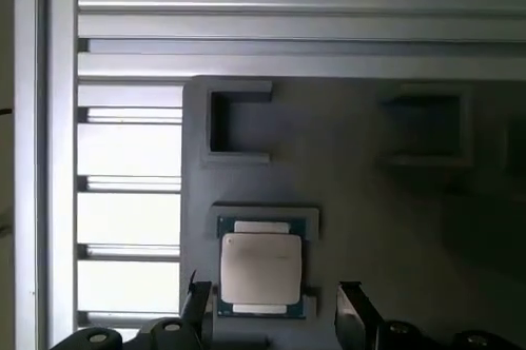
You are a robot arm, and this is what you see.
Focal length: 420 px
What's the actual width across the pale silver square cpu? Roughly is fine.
0.04 m.
